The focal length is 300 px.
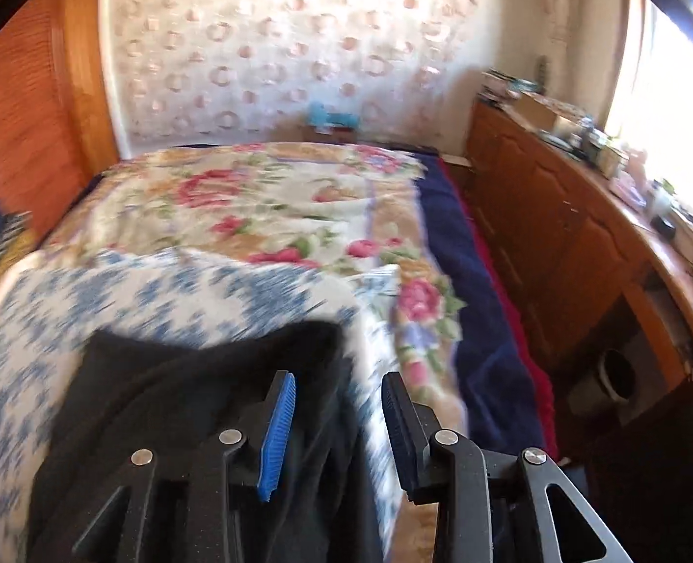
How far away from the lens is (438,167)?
46.41 inches

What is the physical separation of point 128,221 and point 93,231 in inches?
5.02

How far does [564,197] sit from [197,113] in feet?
6.987

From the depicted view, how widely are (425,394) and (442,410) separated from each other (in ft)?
0.134

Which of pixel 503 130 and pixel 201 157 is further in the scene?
pixel 503 130

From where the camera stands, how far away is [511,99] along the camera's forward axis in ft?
4.296

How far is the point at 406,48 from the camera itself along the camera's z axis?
142.0cm

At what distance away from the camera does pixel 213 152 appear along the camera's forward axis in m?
1.145

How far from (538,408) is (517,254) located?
3.522ft

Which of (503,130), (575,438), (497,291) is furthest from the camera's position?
(503,130)

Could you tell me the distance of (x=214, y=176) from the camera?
0.994 metres

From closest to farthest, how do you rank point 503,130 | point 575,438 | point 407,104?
1. point 575,438
2. point 503,130
3. point 407,104

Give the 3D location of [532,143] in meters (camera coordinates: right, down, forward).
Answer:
(0.871, -0.664, 1.147)

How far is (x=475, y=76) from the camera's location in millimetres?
1516

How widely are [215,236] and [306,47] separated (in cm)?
148.4

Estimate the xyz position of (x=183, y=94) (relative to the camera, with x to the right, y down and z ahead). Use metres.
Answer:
(-1.054, -1.273, 1.559)

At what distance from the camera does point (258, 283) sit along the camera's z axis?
0.863 ft

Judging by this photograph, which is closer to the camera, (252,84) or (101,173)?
(101,173)

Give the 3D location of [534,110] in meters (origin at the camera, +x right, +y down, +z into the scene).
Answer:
(0.933, -0.872, 1.144)

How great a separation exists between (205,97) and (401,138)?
131.0 centimetres

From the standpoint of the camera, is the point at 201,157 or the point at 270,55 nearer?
the point at 201,157

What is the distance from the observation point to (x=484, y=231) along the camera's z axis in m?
1.685

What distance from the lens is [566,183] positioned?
3.140 feet
